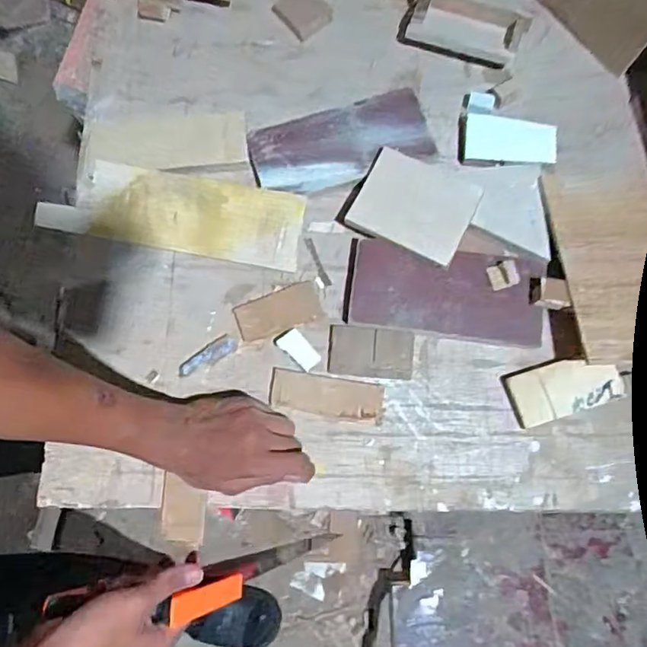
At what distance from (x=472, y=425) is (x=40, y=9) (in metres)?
1.780

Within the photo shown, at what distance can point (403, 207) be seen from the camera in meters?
0.572

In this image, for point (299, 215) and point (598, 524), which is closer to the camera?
point (299, 215)

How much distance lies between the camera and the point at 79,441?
1.386ft

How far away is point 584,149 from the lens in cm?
61.6

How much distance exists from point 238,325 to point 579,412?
1.144 feet

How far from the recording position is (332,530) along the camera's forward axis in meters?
1.172

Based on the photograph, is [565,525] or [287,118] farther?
[565,525]

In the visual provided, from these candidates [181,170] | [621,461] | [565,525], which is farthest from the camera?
[565,525]

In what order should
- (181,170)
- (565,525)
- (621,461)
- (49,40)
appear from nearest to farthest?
1. (621,461)
2. (181,170)
3. (565,525)
4. (49,40)

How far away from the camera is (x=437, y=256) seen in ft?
1.811

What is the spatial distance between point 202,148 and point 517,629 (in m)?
1.003

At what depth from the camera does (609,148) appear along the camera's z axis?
0.613 metres

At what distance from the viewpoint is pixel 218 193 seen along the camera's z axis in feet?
1.858

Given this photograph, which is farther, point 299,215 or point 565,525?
point 565,525

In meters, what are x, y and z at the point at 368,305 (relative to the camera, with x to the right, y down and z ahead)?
(0.046, -0.018, 0.554)

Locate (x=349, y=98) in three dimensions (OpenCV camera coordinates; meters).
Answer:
(0.030, -0.255, 0.621)

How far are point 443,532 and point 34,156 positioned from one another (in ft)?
4.866

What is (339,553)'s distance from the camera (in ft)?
3.801

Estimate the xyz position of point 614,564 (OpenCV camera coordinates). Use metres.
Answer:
(0.564, 0.467, 1.064)

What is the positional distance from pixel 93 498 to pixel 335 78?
0.522 metres

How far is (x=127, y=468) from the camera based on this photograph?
21.11 inches

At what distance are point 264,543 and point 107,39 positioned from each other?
96.7cm
